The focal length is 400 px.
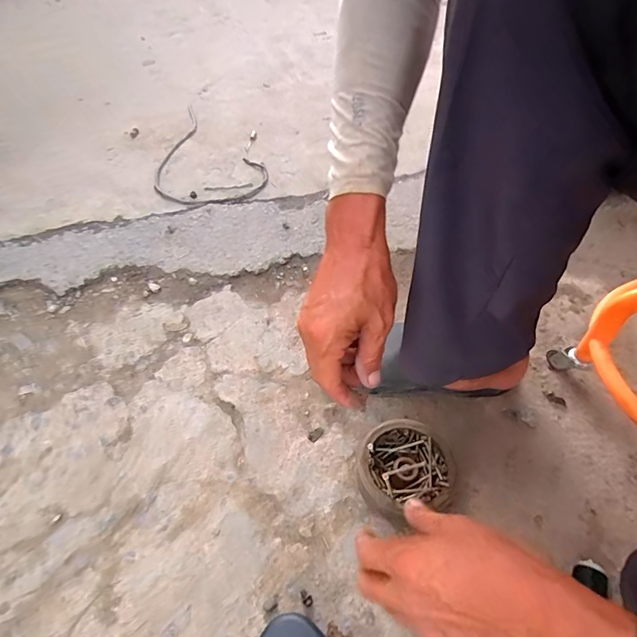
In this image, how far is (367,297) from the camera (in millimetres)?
321

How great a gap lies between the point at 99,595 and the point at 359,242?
437 mm

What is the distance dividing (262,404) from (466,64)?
0.451 m

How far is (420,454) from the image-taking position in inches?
18.67

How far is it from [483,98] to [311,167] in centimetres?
81.0

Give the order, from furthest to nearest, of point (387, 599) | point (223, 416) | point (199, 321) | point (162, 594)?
point (199, 321)
point (223, 416)
point (162, 594)
point (387, 599)

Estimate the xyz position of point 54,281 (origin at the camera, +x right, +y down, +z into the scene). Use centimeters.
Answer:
(-48.9, -6.9, 74.7)

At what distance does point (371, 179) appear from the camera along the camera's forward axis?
31.6 cm

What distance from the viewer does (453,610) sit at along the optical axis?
0.268 meters

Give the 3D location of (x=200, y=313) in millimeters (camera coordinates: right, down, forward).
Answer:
(-201, -9, 690)

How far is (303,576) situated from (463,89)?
45.6 centimetres

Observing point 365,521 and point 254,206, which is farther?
point 254,206

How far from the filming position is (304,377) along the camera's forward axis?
58.9 centimetres

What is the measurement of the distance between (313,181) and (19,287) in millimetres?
643

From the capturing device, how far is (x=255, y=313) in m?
0.693

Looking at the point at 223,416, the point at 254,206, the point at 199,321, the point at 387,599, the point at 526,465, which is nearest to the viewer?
the point at 387,599

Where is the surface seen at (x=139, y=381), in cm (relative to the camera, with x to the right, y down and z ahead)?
(-26.7, 9.3, 60.4)

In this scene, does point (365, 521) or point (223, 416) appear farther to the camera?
point (223, 416)

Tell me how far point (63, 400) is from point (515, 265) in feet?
1.971

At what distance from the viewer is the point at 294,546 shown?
43.8 centimetres

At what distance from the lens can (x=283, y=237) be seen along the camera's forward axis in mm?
822

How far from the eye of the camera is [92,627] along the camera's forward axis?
1.288ft

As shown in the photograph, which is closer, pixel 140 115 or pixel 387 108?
pixel 387 108
